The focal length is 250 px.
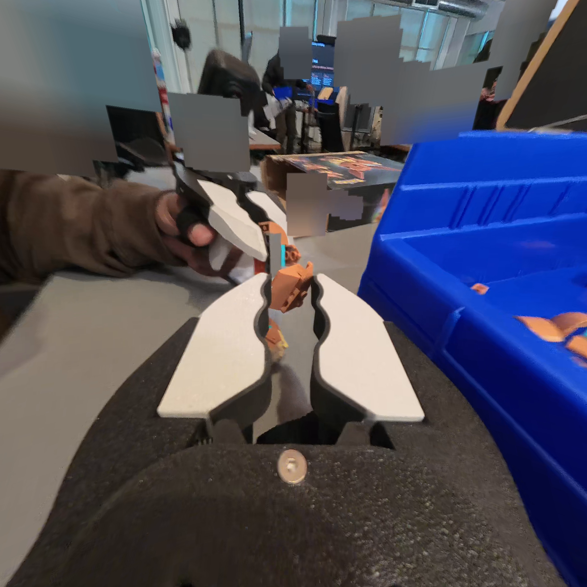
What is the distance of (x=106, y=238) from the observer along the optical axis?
284 millimetres

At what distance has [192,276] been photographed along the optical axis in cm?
32.0

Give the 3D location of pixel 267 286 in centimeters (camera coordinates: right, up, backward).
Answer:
(-1.2, 0.3, -11.9)

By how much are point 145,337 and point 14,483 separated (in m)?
0.117

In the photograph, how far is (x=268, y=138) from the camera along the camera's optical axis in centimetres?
193.3

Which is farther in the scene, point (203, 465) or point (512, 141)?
point (512, 141)

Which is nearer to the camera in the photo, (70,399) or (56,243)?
(70,399)

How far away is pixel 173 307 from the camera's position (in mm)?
273

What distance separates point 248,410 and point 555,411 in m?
0.093

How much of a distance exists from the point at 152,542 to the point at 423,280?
122 mm

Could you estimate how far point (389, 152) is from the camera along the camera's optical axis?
8.615ft

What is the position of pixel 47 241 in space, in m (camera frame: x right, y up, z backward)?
(-0.274, 0.059, -0.276)

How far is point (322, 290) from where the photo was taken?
0.371ft

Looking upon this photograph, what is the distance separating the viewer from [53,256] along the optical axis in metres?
0.283

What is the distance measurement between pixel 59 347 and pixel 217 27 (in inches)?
282.06

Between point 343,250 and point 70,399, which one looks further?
point 343,250

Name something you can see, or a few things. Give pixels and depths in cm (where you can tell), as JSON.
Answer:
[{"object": "printed cardboard box", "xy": [333, 169]}, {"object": "small orange wedge plate", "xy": [289, 290], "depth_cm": 13.9}]

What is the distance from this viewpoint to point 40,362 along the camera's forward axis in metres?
0.210
